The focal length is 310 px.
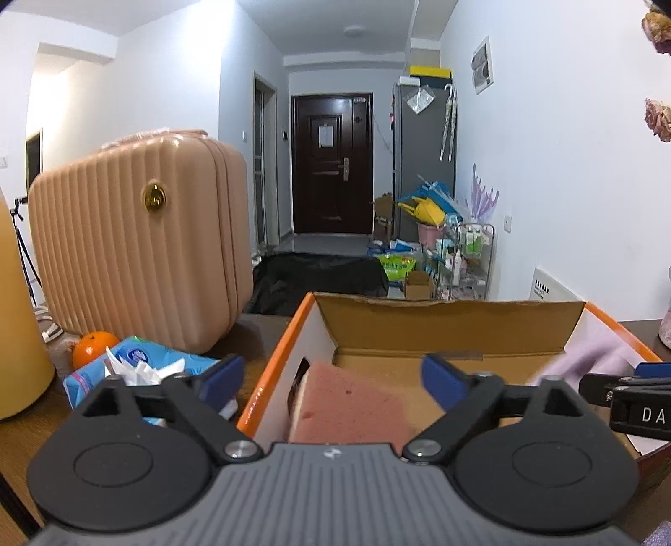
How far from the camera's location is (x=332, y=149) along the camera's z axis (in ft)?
13.907

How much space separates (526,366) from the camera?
0.296 m

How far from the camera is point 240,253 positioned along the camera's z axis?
361 millimetres

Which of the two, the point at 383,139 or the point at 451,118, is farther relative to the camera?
the point at 383,139

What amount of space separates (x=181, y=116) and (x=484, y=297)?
9.023ft

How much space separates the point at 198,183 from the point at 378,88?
4463 millimetres

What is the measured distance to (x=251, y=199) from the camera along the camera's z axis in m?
3.226

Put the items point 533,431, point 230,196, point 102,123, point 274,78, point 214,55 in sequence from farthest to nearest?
point 274,78
point 102,123
point 214,55
point 230,196
point 533,431

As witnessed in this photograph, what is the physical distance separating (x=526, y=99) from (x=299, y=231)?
152.40 inches

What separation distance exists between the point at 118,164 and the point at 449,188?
279.9cm

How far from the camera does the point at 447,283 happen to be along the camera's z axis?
1931mm

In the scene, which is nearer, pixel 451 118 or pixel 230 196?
pixel 230 196

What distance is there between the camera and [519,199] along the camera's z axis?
4.435 ft

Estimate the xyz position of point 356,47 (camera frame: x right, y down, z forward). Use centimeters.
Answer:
(29.8, -308.6, 332.3)

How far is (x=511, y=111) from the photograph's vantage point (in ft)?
4.315

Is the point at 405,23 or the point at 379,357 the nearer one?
the point at 379,357

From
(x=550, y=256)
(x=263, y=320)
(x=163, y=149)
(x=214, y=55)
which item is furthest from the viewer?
(x=214, y=55)

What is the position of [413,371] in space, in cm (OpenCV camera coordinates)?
(8.1, 9.2, 30.4)

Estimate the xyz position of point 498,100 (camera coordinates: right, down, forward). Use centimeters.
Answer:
(97.3, -106.5, 144.3)

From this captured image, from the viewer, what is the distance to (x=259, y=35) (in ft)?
8.786

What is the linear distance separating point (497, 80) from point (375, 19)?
6.679 ft

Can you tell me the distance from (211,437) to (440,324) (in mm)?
288

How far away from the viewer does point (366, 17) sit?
8.106 feet
